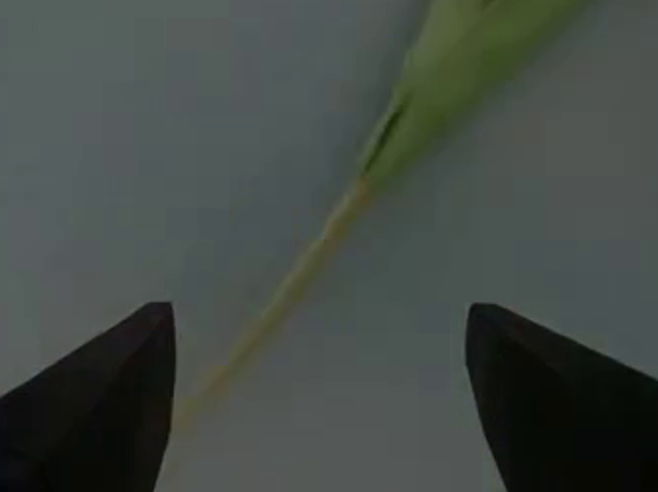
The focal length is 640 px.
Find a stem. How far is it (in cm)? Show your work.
Position in the image: (263, 327)
Edges: (181, 429), (368, 189)
Size in the image = sqrt((368 - 181)**2 + (429 - 189)**2) = 304 px
Real size ~ 7.4 cm
Distance from the camera = focal length * real size / size in the image = 640 * 7.4 / 304 = 15.6 cm
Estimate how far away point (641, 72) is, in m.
0.131
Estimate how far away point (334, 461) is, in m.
0.151
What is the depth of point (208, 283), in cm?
15.2
